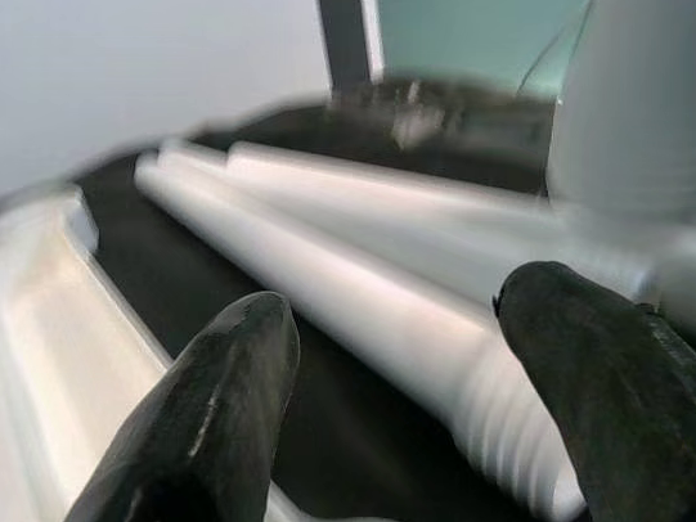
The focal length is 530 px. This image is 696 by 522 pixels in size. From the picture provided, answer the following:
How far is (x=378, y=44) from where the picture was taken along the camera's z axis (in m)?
0.803

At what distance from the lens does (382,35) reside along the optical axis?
2.639ft

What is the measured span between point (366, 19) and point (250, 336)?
2.618 feet

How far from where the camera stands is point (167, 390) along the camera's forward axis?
0.066 meters

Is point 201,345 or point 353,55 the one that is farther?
point 353,55

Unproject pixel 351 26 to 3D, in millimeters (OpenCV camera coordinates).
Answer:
(5, -350, 774)

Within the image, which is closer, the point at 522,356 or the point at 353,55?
the point at 522,356

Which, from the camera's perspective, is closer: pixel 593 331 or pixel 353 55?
pixel 593 331

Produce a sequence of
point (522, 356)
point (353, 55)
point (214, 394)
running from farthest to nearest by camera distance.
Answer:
1. point (353, 55)
2. point (522, 356)
3. point (214, 394)

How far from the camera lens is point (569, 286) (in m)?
0.083

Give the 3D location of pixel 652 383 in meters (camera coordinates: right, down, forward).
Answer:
(0.036, 0.014, 0.061)

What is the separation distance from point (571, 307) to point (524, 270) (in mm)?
17

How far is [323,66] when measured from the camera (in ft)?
2.474

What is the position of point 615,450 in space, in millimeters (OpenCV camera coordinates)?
(34, 24, 66)

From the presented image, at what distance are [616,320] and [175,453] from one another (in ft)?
0.192

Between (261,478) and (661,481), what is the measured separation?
0.163 feet

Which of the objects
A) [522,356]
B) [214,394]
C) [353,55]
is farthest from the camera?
[353,55]

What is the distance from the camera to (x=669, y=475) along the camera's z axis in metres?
0.057

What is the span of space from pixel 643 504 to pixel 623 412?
0.034ft

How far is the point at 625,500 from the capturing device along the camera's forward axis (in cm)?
6.4

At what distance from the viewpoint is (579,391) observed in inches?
2.94

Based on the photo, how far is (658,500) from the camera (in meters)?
0.059
